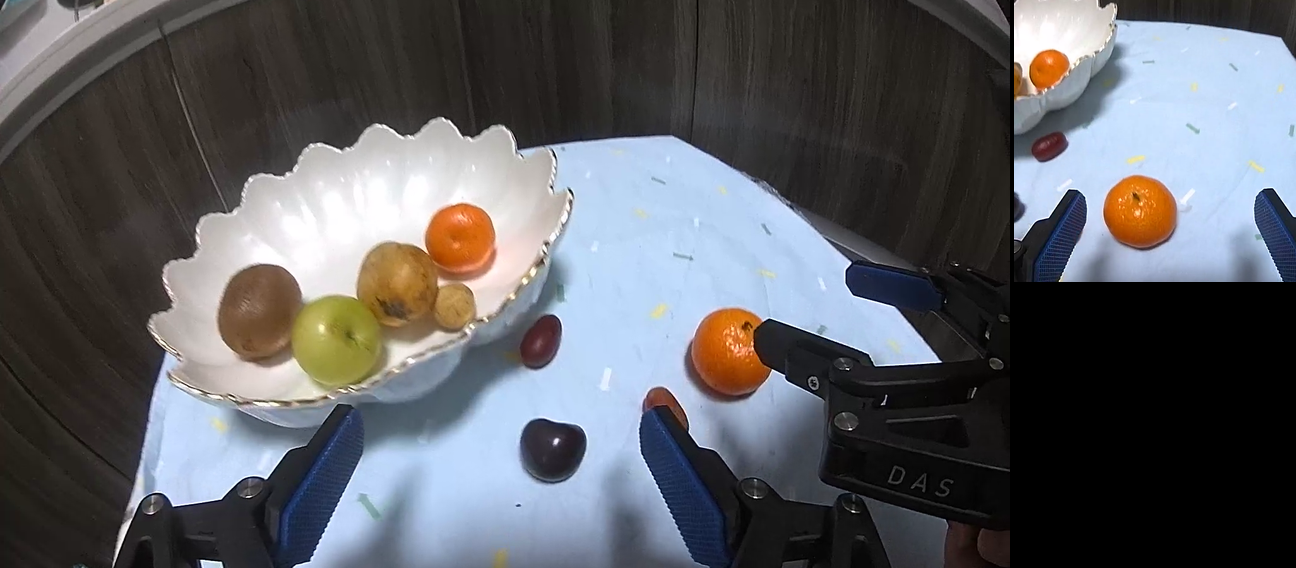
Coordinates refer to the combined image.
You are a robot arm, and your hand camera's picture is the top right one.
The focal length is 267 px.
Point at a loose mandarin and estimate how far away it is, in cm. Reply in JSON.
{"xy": [1140, 209], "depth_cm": 14.6}
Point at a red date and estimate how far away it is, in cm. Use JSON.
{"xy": [1049, 146], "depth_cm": 20.8}
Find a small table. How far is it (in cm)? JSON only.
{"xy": [1209, 90], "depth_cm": 27.7}
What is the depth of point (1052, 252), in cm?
7.7
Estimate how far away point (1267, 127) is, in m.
0.237
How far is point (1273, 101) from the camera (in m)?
0.262
